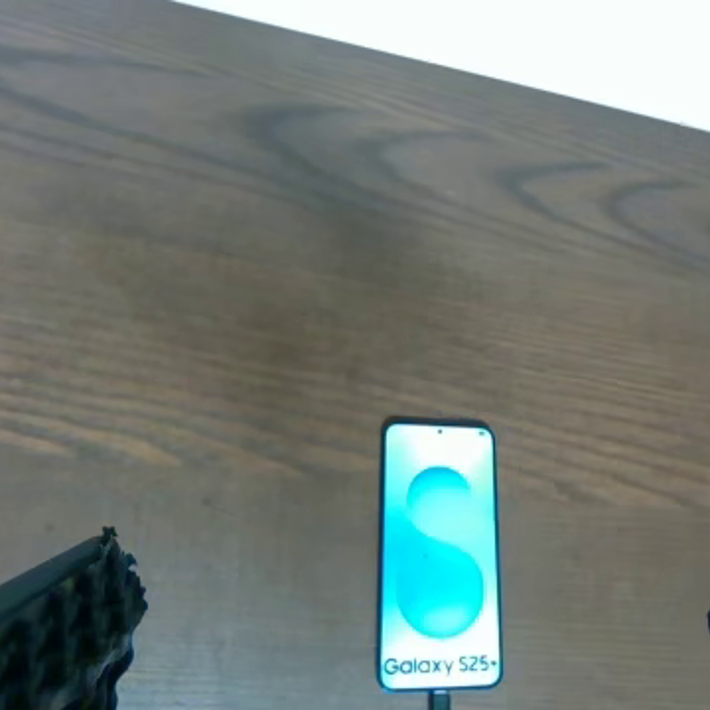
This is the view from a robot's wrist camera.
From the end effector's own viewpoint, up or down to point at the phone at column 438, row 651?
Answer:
down
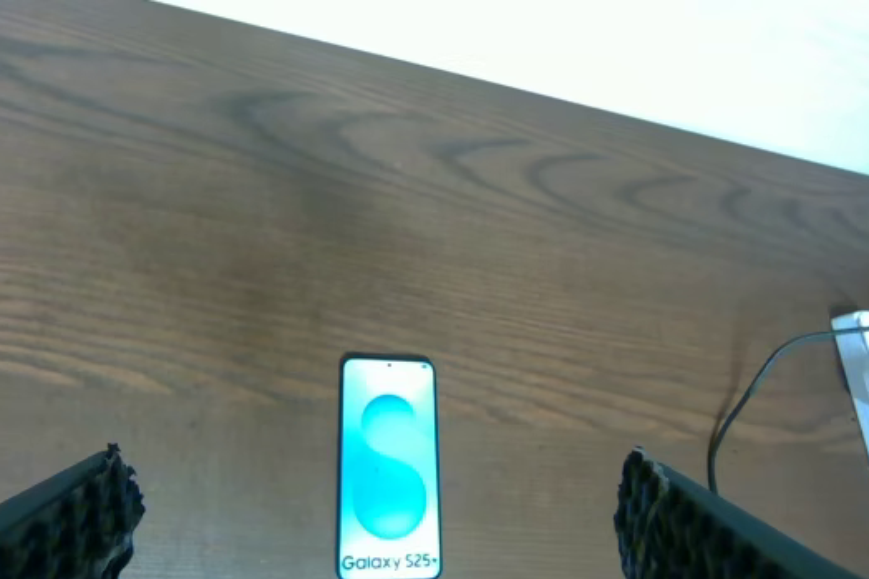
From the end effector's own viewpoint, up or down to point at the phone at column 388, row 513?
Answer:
down
